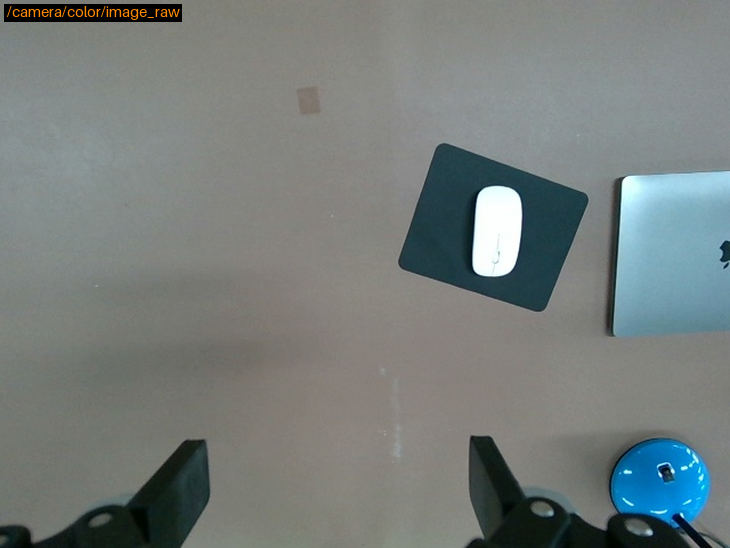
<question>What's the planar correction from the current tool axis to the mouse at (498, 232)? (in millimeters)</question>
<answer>That's 172 millimeters right and 86 millimeters up.</answer>
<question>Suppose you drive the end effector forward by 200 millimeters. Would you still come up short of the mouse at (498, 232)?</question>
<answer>yes</answer>
